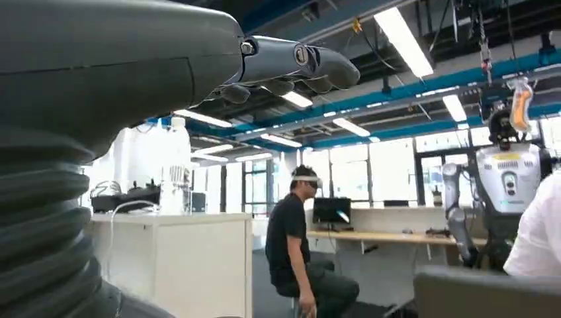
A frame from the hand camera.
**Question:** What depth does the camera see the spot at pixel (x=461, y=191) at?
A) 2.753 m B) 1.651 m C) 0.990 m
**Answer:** B)

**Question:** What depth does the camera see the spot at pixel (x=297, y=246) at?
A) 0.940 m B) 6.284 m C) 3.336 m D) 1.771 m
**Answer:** D)

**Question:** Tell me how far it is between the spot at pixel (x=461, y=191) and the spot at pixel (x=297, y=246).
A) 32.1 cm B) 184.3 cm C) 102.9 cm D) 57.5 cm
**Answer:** C)

